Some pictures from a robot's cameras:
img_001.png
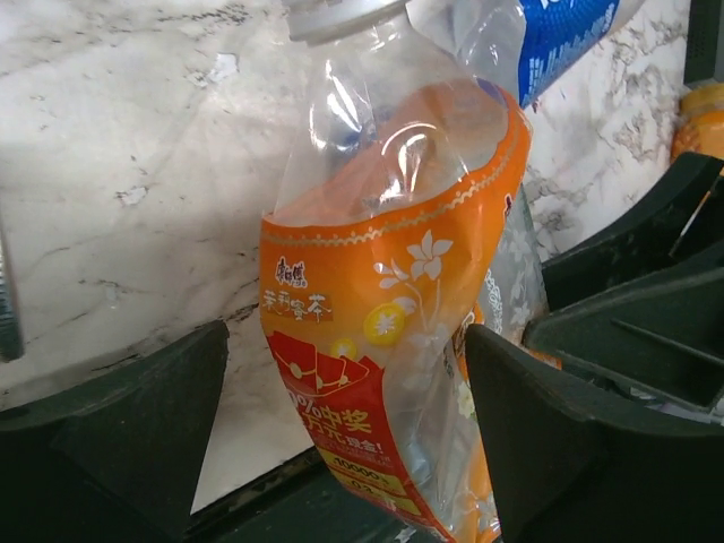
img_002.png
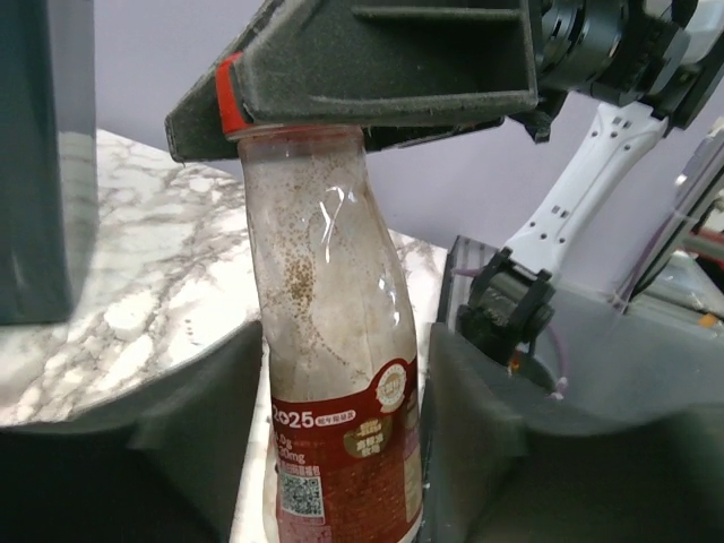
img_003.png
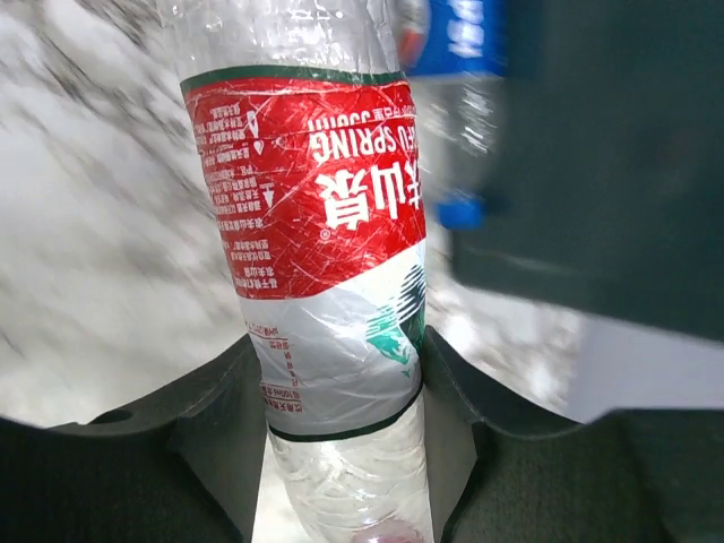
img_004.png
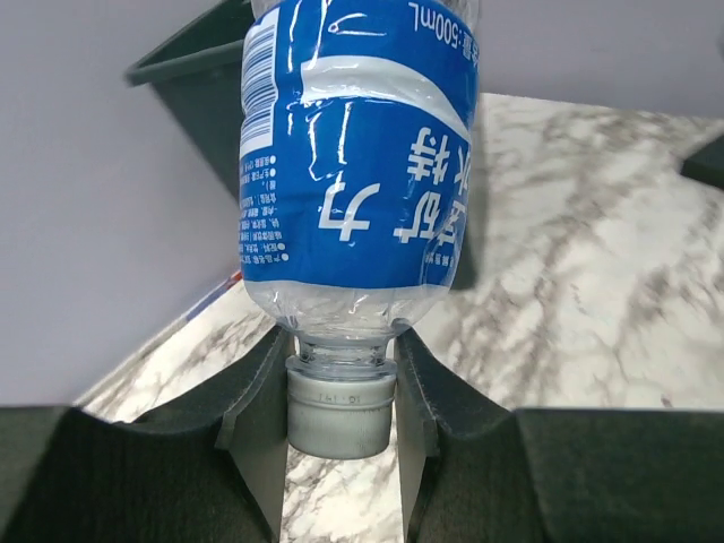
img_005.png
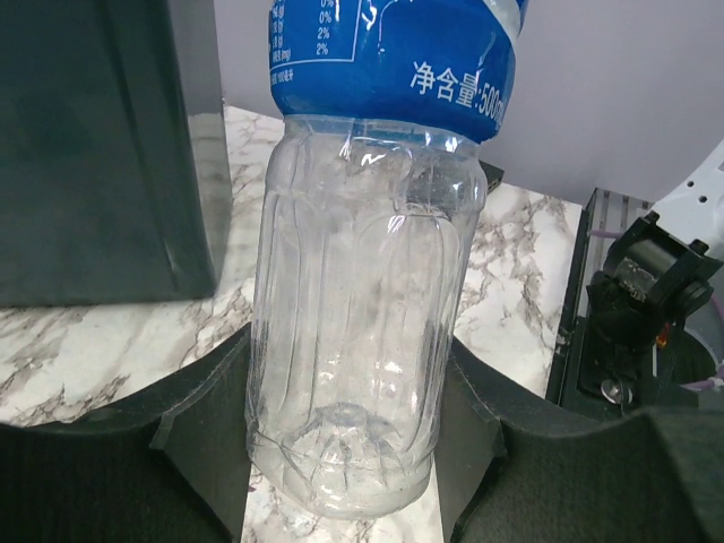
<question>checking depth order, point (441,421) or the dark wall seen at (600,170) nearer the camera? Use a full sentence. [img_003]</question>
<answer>Of the dark wall seen at (600,170) and point (441,421), the one nearer the lens is point (441,421).</answer>
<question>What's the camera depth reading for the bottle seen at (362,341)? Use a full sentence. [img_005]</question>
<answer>The z-distance from the camera to the bottle seen at (362,341) is 3.9 in.</answer>
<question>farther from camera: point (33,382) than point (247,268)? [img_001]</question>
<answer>No.</answer>
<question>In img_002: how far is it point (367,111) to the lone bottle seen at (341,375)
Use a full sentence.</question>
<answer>Between point (367,111) and the lone bottle seen at (341,375), the distance is 2.5 in.</answer>
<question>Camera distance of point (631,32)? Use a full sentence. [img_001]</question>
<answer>The estimated depth of point (631,32) from the camera is 14.1 in.</answer>
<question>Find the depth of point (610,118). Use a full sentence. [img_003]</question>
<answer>The range from the camera to point (610,118) is 10.0 in.</answer>
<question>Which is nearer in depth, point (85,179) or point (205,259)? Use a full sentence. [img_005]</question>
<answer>Depth-wise, of point (85,179) and point (205,259), the nearer is point (85,179).</answer>
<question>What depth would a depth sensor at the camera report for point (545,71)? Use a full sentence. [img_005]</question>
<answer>The estimated depth of point (545,71) from the camera is 25.2 in.</answer>
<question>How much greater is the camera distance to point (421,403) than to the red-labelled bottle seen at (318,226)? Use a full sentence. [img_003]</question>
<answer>Relative to the red-labelled bottle seen at (318,226), point (421,403) is further back by 1.1 in.</answer>
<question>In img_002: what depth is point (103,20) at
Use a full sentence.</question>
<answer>Seen from the camera, point (103,20) lies at a depth of 29.4 in.</answer>
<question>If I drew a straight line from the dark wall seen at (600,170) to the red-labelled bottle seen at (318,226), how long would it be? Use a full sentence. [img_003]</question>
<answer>Measured in 3D, the distance from the dark wall seen at (600,170) to the red-labelled bottle seen at (318,226) is 9.1 in.</answer>
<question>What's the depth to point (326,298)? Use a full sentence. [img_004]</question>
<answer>The distance between the lens and point (326,298) is 4.1 in.</answer>
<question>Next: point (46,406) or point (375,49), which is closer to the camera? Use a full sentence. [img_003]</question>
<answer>Of point (46,406) and point (375,49), the shallower in depth is point (375,49).</answer>
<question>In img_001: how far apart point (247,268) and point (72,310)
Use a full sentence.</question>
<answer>The Euclidean distance from point (247,268) to point (72,310) measures 2.2 in.</answer>
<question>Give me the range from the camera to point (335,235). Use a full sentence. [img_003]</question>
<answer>The depth of point (335,235) is 3.9 in.</answer>
